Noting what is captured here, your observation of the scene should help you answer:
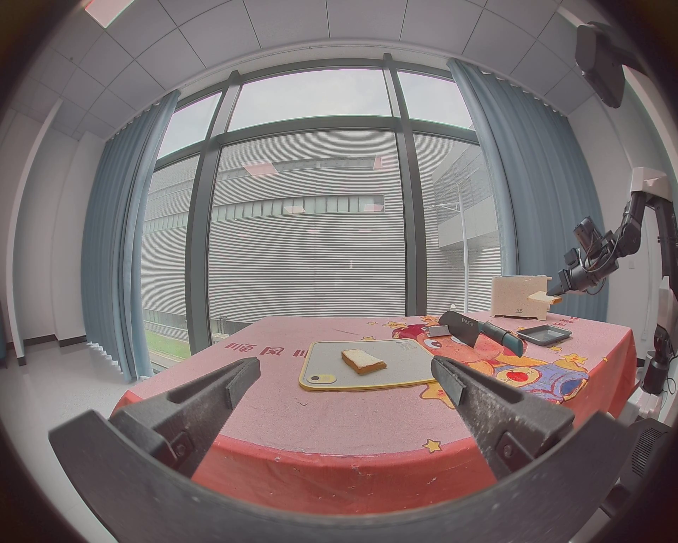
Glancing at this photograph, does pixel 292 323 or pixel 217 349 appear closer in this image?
pixel 217 349

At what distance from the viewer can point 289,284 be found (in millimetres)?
1136

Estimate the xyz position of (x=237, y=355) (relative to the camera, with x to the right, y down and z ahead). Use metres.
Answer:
(-0.216, 0.181, 0.345)

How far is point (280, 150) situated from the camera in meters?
1.147

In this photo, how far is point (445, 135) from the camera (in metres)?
1.041

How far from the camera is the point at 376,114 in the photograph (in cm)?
109.3

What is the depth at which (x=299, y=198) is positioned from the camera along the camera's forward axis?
113.7cm

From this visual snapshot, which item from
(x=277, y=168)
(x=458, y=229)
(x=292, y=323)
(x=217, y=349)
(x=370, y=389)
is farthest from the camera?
(x=277, y=168)

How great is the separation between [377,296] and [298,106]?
154.1 cm

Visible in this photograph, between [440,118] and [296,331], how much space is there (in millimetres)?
1720

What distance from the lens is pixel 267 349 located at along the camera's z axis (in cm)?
39.2

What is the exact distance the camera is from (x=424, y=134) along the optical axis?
41.81 inches

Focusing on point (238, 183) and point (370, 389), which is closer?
point (370, 389)

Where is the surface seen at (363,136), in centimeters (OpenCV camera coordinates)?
(17.5, -93.5, 111.0)

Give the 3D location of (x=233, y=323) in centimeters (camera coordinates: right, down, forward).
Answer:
(-73.0, 36.7, 116.3)

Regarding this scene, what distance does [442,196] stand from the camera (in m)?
1.050

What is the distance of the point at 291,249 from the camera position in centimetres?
113.7

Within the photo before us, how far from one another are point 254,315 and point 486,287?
1546 millimetres

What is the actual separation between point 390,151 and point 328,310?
1.134 meters

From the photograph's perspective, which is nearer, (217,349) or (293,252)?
(217,349)

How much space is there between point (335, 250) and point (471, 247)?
2.869 ft

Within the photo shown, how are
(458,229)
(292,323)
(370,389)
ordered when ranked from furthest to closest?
(458,229) → (292,323) → (370,389)

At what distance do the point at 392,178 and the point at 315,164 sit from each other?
0.511 m
